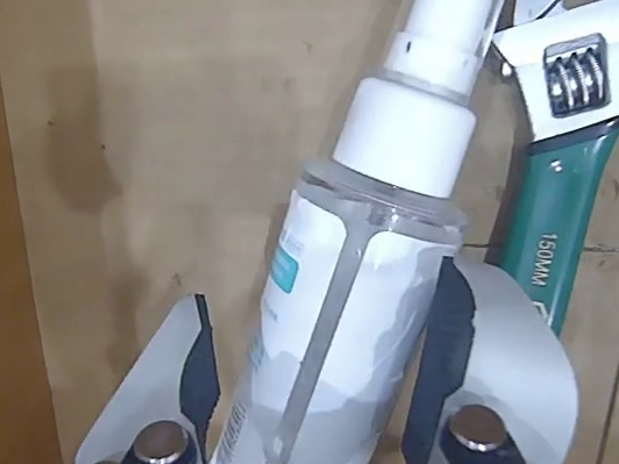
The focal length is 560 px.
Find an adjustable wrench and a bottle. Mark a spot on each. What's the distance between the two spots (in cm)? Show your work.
Adjustable wrench: at (583, 62), depth ≈ 12.0 cm
Bottle: at (371, 225), depth ≈ 9.9 cm
Gap across the image ≈ 6.3 cm
Depth gap = 12.0 − 9.9 = 2.1 cm
Distance = √(gap across the image² + depth gap²) = √(6.3² + 2.1²) = 6.6 cm
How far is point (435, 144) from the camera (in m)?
0.107
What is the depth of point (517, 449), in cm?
8.4
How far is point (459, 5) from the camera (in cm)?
10.5
